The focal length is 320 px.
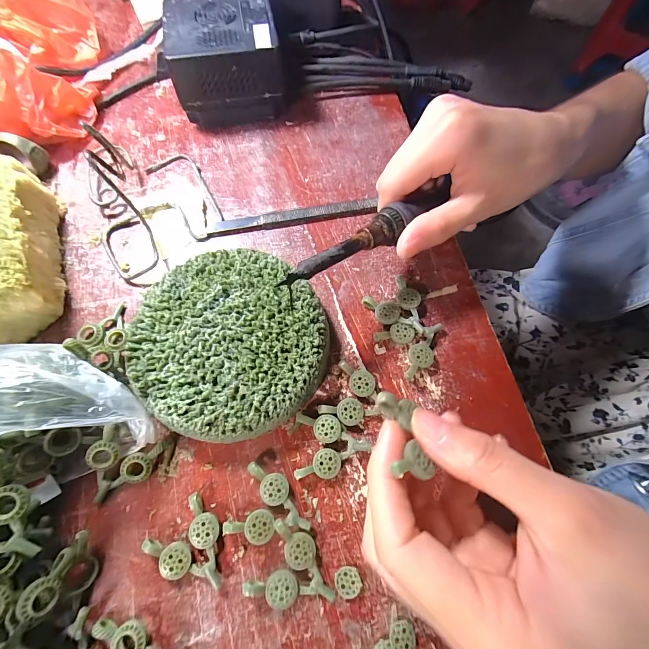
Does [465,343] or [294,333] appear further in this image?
[465,343]

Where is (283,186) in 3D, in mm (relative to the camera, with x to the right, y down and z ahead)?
(-30, -100, 232)

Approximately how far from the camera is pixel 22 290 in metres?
0.161

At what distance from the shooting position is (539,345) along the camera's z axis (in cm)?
33.4

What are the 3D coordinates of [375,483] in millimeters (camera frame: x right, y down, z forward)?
(18, 57, 115)

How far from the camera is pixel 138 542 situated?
15.1cm

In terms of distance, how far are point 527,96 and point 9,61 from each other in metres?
1.870

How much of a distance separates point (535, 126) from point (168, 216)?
0.222 m

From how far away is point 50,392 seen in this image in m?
0.131

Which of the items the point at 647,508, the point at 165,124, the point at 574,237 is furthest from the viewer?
the point at 574,237

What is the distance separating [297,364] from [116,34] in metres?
0.362

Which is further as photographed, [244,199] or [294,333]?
[244,199]

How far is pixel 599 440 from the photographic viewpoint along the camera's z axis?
28.5cm

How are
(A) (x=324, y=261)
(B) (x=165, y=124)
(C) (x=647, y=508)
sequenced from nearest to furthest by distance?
(A) (x=324, y=261), (C) (x=647, y=508), (B) (x=165, y=124)

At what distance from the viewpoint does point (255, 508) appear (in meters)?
0.157

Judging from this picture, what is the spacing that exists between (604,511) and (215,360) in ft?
0.511

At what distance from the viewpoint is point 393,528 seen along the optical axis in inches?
4.10

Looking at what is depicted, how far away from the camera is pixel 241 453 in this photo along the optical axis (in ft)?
0.545

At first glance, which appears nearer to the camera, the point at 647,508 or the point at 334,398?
the point at 334,398

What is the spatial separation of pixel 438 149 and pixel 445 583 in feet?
0.577

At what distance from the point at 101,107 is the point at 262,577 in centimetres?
34.3

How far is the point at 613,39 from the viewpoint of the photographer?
127.4cm

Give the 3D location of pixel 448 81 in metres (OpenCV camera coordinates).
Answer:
(0.103, -0.202, 0.267)
